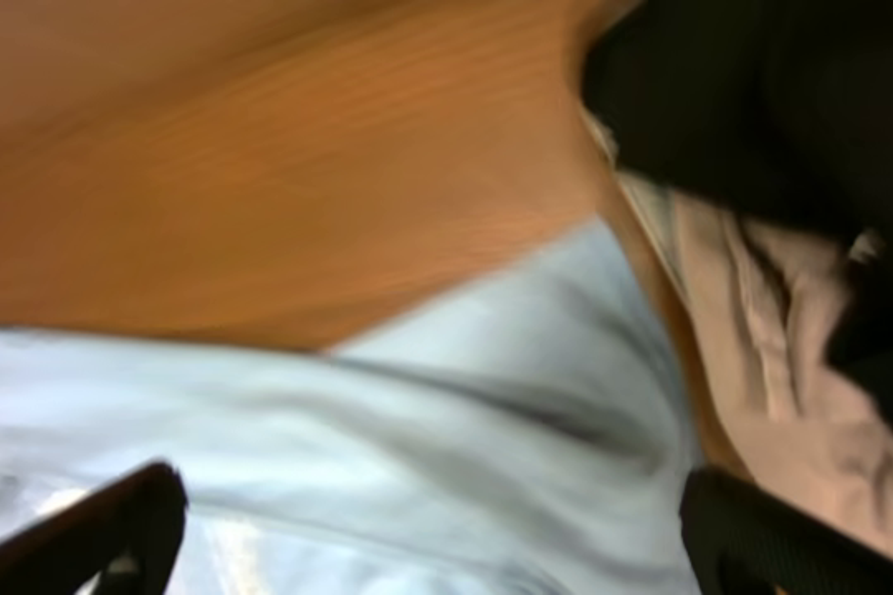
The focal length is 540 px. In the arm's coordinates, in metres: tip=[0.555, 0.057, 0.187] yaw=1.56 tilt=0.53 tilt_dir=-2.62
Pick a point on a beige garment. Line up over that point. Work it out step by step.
Beige garment: at (824, 455)
Going straight down, the gripper lands at: (540, 371)
Gap right in the image: about 0.110 m
Gap up in the image: about -0.023 m
Image right, in the arm's axes = (cos(yaw), sin(yaw)) = (cos(1.56), sin(1.56)) = (0.011, 1.000)
Image up, in the arm's axes = (-sin(yaw), cos(yaw)) = (-1.000, 0.011)
Move = gap right * image right + gap up * image up = 0.110 * (0.011, 1.000) + (-0.023) * (-1.000, 0.011) = (0.024, 0.110) m
Goal = tip + move = (0.555, 0.057) + (0.024, 0.110) = (0.579, 0.167) m
Length of the move = sqrt(0.024^2 + 0.110^2) = 0.113 m
Lined up before the move (within 0.02 m)? 0.113 >= 0.02, so no
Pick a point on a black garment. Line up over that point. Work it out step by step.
Black garment: at (779, 104)
Going straight down, the gripper lands at: (540, 371)
Gap right in the image: about 0.072 m
Gap up in the image: about 0.083 m
Image right, in the arm's axes = (cos(yaw), sin(yaw)) = (cos(1.56), sin(1.56)) = (0.011, 1.000)
Image up, in the arm's axes = (-sin(yaw), cos(yaw)) = (-1.000, 0.011)
Move = gap right * image right + gap up * image up = 0.072 * (0.011, 1.000) + 0.083 * (-1.000, 0.011) = (-0.082, 0.073) m
Goal = tip + move = (0.555, 0.057) + (-0.082, 0.073) = (0.473, 0.130) m
Length of the move = sqrt((-0.082)^2 + 0.073^2) = 0.110 m
Lined up before the move (within 0.02 m)? 0.110 >= 0.02, so no
